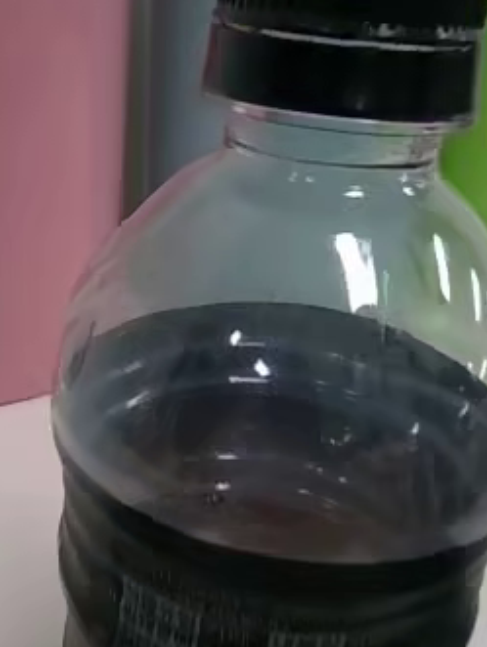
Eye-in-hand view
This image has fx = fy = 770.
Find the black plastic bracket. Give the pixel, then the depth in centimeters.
I'd need a view that shows the black plastic bracket, and this one doesn't.

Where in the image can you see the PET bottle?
<300, 470>

